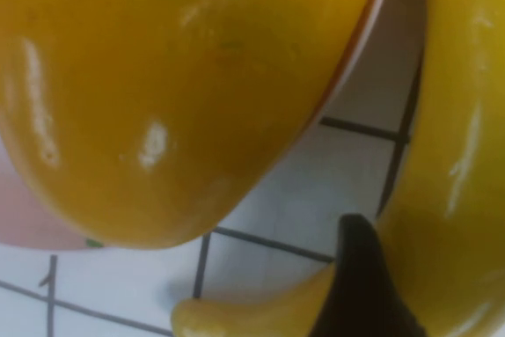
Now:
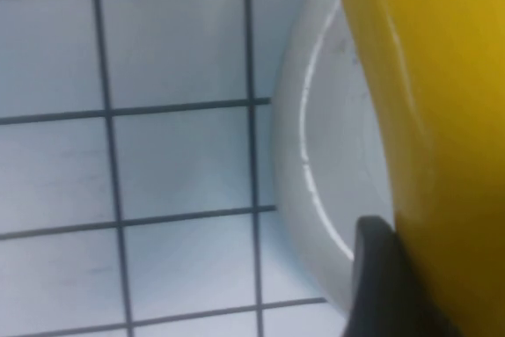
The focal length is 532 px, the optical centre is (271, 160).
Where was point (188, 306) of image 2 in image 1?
out of view
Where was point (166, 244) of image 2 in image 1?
out of view
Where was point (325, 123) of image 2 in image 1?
out of view
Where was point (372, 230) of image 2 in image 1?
on the gripper
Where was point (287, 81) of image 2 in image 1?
out of view
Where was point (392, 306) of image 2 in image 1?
on the gripper
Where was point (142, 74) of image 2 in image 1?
out of view
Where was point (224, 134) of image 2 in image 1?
out of view
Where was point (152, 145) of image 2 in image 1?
out of view
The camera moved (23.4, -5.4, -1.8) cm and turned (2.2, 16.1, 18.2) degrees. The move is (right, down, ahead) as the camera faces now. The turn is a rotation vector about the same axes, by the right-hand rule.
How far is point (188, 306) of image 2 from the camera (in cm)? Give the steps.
In image 1: out of view, so can't triangulate
Estimated depth: about 20.0 cm
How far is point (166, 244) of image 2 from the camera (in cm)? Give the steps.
In image 1: out of view, so can't triangulate
Estimated depth: about 19.4 cm
